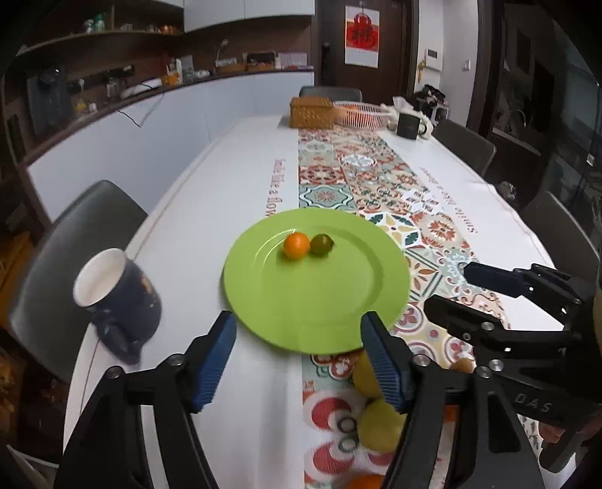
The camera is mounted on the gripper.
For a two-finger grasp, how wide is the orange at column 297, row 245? 0.04 m
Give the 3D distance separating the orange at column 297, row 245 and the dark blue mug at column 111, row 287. 0.21 m
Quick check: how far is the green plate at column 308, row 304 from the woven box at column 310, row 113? 0.73 m
